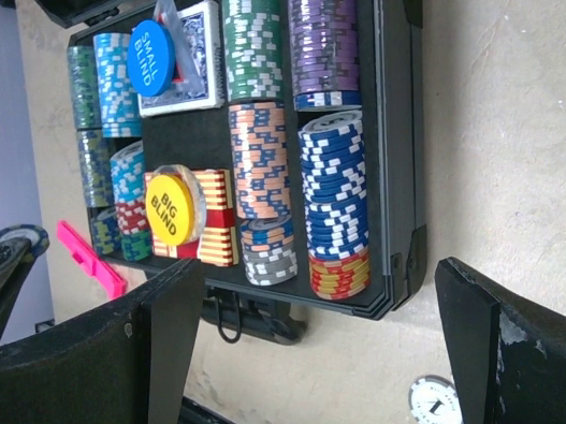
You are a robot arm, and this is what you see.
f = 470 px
Q1. In order to align with the yellow round dealer button at <169, 206>, should the arm translate left or right? Answer in a sentence.
A1. For the yellow round dealer button at <169, 206>, it's left.

Q2. Tell me the along-axis distance from the gripper's tips to the yellow round dealer button at <169, 206>. Use mm. A rough figure will do. Tell me briefly.
A2. Around 124mm forward.

